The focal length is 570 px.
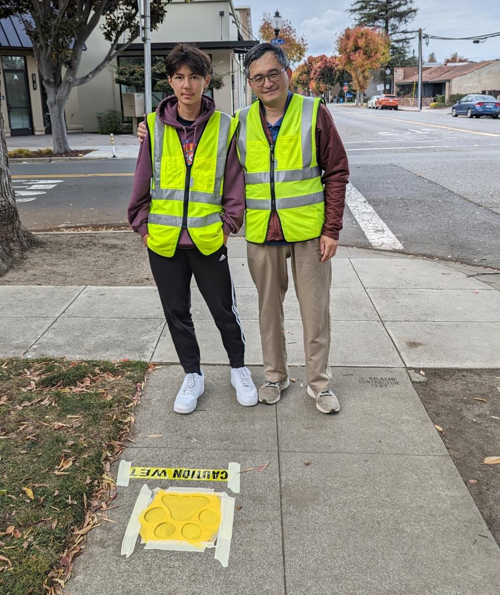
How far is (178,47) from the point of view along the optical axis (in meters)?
2.96

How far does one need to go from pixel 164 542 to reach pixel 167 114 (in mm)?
2127

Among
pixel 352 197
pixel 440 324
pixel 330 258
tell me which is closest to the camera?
pixel 330 258

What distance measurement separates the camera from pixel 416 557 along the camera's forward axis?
2.34m

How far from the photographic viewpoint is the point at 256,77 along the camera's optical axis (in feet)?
9.58

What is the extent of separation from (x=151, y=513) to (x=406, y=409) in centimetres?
166

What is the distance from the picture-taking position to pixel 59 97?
17.5 m

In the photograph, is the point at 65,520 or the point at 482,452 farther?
the point at 482,452

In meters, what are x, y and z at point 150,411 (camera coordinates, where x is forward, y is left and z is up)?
(3.46, 0.61, -0.69)

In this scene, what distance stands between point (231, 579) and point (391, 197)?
9.20 m

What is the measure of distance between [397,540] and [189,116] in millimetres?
2308

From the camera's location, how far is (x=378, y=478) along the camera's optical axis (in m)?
2.83

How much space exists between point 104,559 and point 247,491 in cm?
72

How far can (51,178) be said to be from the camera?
14.1 metres

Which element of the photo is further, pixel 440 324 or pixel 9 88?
pixel 9 88

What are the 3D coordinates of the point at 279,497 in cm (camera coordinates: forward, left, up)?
(270, -14, -95)

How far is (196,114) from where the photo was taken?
3057 millimetres

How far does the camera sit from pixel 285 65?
297 cm

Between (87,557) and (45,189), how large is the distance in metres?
11.4

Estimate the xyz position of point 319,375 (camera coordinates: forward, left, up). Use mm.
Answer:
(3436, -421, -474)

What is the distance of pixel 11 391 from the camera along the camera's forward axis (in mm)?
3637

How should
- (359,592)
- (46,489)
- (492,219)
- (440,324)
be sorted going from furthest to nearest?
(492,219), (440,324), (46,489), (359,592)
